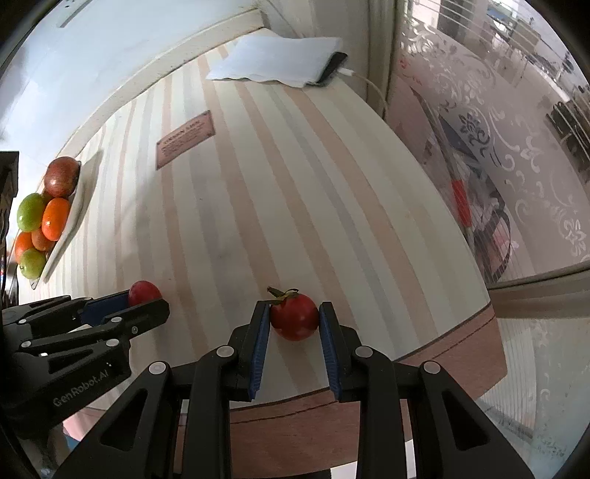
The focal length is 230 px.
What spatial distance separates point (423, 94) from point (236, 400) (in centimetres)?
39.6

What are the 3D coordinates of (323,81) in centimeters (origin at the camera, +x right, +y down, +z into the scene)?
(2.9, -16.3, 17.4)

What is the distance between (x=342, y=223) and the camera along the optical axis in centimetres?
14.4

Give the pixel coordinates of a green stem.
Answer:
(283,295)

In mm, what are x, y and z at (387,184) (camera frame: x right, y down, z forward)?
(65, -46, 145)

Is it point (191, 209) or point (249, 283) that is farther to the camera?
point (191, 209)

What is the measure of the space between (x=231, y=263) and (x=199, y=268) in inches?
1.05

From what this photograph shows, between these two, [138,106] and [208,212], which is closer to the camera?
[208,212]

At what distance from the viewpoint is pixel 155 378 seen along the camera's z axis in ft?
0.19

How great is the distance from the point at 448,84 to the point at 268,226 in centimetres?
29.2

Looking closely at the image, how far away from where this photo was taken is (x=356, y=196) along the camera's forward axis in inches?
5.78

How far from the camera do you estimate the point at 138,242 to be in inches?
6.94

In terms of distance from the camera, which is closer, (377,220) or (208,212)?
(377,220)

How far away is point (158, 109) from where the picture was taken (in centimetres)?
23.0

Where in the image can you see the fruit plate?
[70,221]

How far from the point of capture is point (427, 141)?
1.073ft

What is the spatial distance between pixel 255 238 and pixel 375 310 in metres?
0.09

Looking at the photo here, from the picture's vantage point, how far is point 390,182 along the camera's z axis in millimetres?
144

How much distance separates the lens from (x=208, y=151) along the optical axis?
0.18m

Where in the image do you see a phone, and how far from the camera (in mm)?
[332, 67], 172 mm
